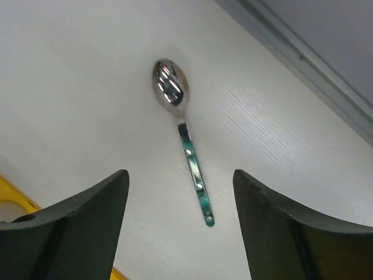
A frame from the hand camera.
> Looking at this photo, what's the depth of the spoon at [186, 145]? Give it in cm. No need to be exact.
about 28 centimetres
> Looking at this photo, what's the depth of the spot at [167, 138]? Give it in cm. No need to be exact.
about 29 centimetres
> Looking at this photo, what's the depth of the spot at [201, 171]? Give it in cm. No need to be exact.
about 29 centimetres
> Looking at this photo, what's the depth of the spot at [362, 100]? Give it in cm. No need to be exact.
about 27 centimetres
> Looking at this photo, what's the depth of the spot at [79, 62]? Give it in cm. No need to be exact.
about 29 centimetres
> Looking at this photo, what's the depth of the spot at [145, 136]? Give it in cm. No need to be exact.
about 29 centimetres
